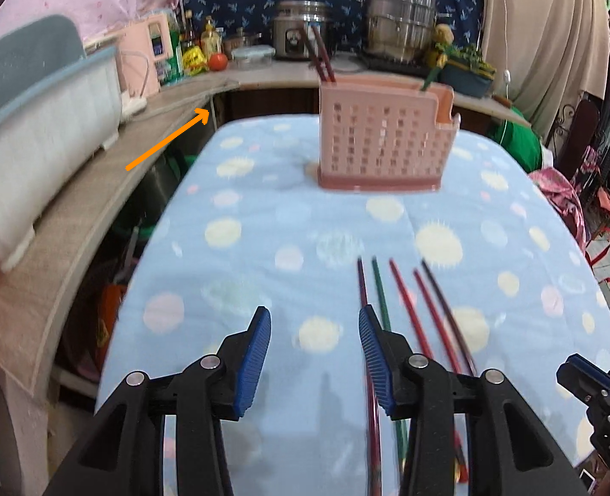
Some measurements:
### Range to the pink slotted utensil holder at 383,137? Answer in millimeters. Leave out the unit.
286

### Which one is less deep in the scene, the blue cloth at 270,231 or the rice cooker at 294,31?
blue cloth

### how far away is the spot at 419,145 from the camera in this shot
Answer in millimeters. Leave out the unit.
294

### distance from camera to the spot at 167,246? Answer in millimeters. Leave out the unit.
290

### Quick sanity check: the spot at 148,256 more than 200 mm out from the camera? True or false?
True

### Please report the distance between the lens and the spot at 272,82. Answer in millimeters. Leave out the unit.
626

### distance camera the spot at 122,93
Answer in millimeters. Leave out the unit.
423

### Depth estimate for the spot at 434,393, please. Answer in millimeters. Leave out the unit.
60

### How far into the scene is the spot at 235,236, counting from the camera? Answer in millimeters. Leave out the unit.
298

